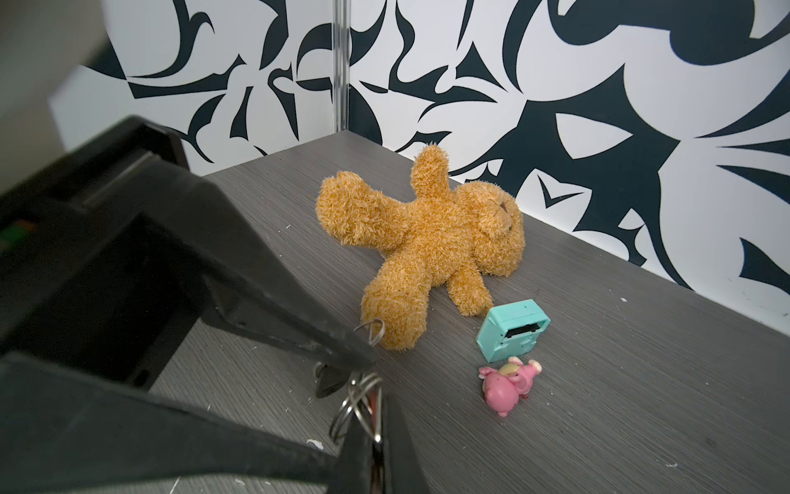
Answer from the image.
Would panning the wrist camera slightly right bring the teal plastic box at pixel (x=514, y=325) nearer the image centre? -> yes
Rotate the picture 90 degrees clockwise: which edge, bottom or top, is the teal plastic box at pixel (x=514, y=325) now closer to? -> bottom
